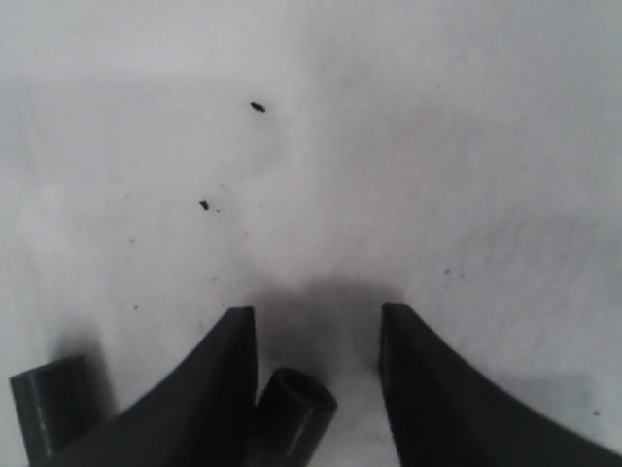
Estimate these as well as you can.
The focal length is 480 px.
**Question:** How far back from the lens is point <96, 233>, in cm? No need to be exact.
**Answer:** 13cm

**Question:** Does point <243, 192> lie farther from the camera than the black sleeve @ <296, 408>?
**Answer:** yes

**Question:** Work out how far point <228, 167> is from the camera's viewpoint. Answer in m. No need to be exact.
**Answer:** 0.13m

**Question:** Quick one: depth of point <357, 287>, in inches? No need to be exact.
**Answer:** 5in

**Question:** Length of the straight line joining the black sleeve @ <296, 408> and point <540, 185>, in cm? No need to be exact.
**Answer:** 8cm

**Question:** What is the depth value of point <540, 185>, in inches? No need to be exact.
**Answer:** 5in

